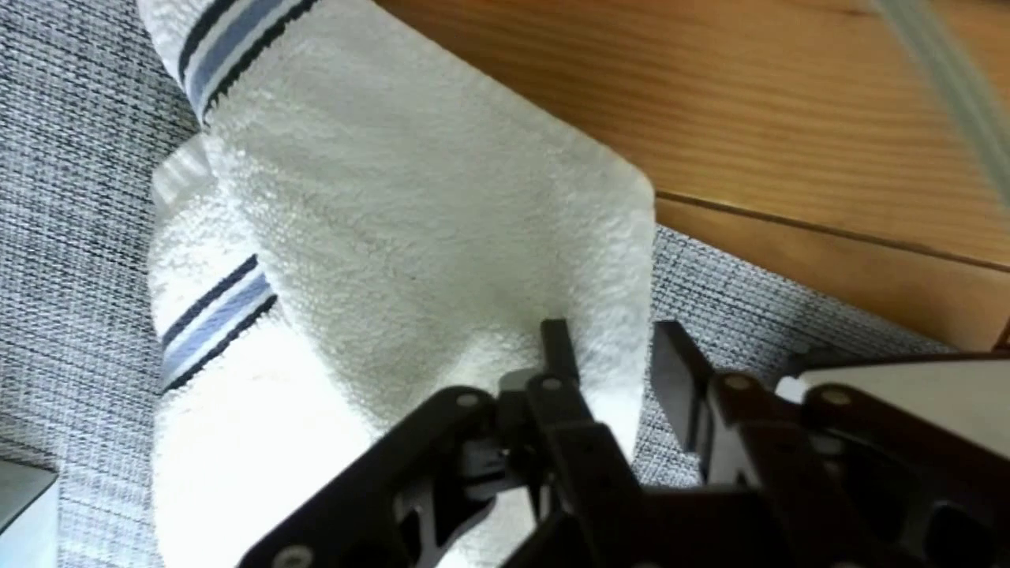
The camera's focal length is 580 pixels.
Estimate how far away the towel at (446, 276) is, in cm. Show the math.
True size ≈ 14.0 cm
Edge pixels: (150, 284), (650, 271)
Size in pixels = √((650 − 150)² + (284 − 271)²) = 500 px
Distance from the camera = focal length × true size / size in pixels = 580 × 14.0 / 500 = 16.2 cm
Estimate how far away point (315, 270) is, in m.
0.151
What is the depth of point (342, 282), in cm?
15.2
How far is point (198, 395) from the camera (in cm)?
15.4
